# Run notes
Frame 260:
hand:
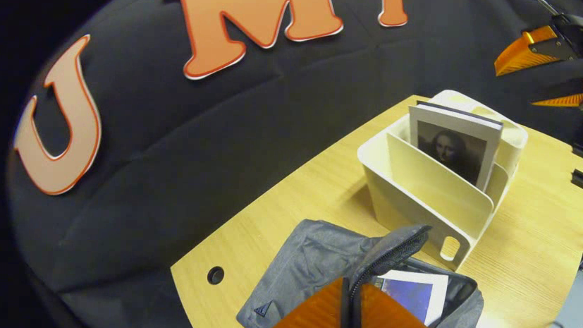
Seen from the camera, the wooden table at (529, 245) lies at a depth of 9.0in.
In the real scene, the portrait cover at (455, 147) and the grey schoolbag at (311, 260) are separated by 14.3in, point to point.
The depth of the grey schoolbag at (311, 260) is 15.9in.
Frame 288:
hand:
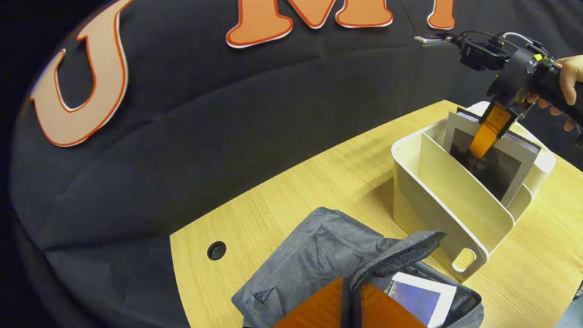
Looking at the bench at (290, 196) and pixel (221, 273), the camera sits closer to pixel (221, 273).
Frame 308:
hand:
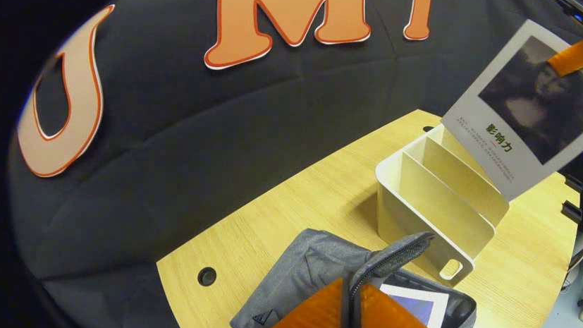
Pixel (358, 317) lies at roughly 3.2in from the camera.
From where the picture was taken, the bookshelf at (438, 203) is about 14.0in away.
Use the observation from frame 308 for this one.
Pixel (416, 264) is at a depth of 14.3in.
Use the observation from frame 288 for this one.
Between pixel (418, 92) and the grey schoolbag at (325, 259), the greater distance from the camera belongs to pixel (418, 92).
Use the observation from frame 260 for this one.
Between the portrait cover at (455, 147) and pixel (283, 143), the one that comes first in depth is the portrait cover at (455, 147).
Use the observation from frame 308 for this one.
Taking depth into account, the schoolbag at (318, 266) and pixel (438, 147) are 14.4in apart.
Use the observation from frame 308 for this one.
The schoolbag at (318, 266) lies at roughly 15.5in from the camera.
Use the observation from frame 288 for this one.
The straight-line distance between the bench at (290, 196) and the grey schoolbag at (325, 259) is 9.4in.
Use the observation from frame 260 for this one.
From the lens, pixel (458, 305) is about 7.8in away.
